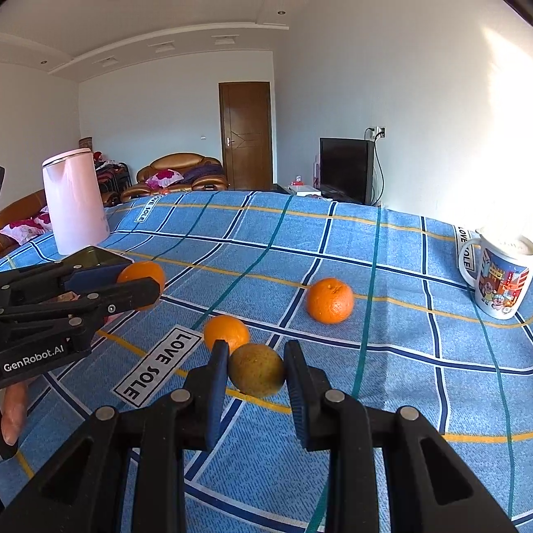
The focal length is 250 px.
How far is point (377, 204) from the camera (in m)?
1.45
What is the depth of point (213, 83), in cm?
323.0
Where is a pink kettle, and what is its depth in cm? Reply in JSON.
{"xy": [77, 213], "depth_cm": 41.2}
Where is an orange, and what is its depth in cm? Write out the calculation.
Location: (329, 298)
Endpoints: (306, 300), (354, 300)
Apparent size = 354 - 306 = 48 px
Actual size ≈ 4.6 cm
Depth = focal length · actual size / apparent size = 250 · 4.6 / 48 = 24.0 cm
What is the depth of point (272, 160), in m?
4.17
